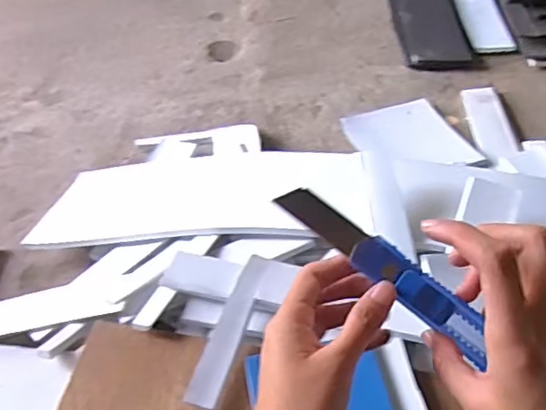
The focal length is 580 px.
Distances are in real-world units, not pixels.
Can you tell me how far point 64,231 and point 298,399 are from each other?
78.6 centimetres

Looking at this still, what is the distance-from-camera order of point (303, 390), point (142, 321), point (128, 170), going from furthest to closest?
point (128, 170), point (142, 321), point (303, 390)

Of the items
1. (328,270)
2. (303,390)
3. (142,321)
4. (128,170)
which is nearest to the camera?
(303,390)

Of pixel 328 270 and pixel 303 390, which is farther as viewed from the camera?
pixel 328 270

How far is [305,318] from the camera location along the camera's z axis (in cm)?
29.7

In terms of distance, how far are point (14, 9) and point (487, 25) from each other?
3.797 feet

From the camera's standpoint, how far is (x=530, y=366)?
0.238 metres

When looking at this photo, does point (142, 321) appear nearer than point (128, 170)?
Yes

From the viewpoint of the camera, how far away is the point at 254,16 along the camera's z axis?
1471mm

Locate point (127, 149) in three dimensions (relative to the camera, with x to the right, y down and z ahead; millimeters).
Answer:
(-279, -101, 1159)

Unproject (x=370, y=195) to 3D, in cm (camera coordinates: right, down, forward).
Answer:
(13.8, -0.9, 81.6)

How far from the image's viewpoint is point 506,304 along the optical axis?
24.3 cm

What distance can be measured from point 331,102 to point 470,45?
0.331 metres

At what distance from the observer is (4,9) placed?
1581 millimetres

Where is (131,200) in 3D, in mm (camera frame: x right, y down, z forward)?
(-242, -3, 1016)

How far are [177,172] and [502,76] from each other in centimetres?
67.4

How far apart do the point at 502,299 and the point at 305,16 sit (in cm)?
129.6

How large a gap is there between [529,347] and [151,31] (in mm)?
1369

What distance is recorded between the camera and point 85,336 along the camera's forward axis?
2.498 feet

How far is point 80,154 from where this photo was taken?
3.820 feet

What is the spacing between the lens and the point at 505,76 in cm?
119.1

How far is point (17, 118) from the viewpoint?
1265 millimetres

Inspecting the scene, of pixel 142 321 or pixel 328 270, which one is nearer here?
pixel 328 270
